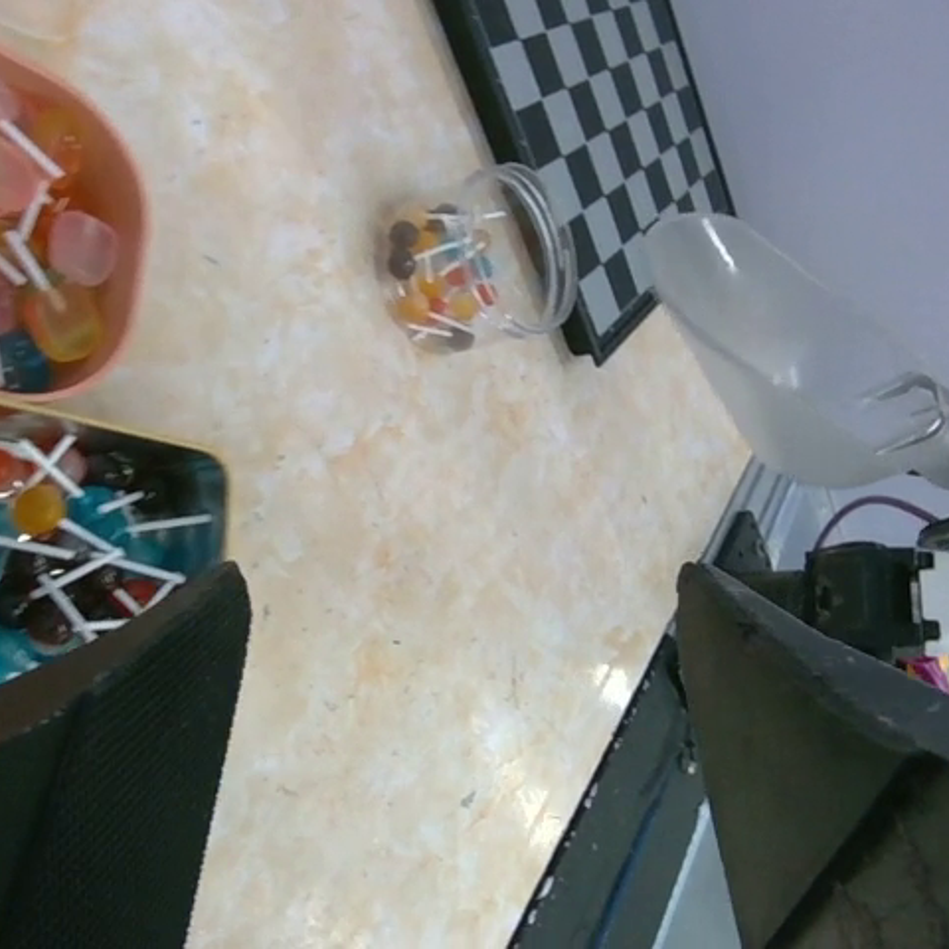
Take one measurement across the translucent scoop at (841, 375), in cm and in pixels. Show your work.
Actual size ≈ 5.3 cm
Edge pixels: (770, 464), (880, 327)
Size in the image = √((880 − 770)² + (464 − 327)²) = 176 px
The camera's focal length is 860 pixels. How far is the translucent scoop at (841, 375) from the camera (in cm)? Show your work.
Depth = focal length × actual size ÷ size in the image = 860 × 5.3 ÷ 176 = 25.9 cm
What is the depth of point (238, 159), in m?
0.360
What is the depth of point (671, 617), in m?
0.618
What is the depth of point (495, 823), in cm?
44.1
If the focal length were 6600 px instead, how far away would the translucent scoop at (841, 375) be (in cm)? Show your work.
Depth = focal length × actual size ÷ size in the image = 6600 × 5.3 ÷ 176 = 198.8 cm
